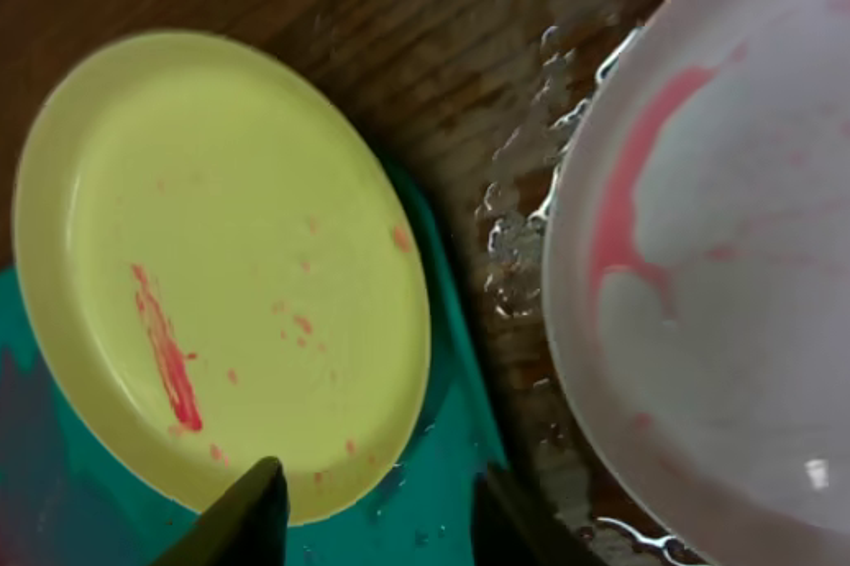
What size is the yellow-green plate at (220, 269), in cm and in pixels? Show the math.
Physical span ≈ 18.9 cm
Opposite edges: (106, 48), (337, 510)
Apparent span = √((337 - 106)² + (510 - 48)²) = 517 px
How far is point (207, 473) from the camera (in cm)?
23.7
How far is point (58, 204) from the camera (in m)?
0.225
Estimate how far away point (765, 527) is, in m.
0.154
